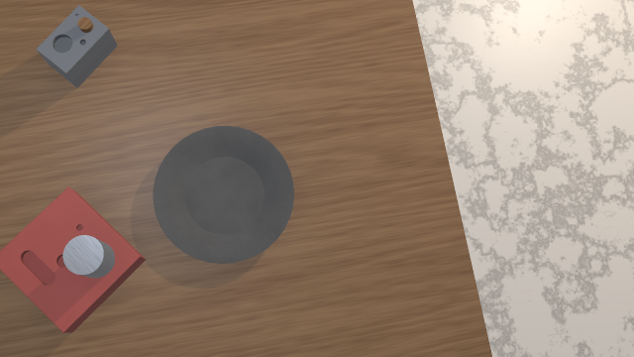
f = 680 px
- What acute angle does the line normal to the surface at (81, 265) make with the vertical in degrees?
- 0°.
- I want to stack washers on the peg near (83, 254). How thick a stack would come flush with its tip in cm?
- 7.0 centimeters.
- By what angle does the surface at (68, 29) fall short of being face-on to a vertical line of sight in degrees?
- 1°.
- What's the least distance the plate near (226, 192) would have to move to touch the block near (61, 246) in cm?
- 4.4 centimeters.
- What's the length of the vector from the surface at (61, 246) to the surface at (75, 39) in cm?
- 30.0 centimeters.
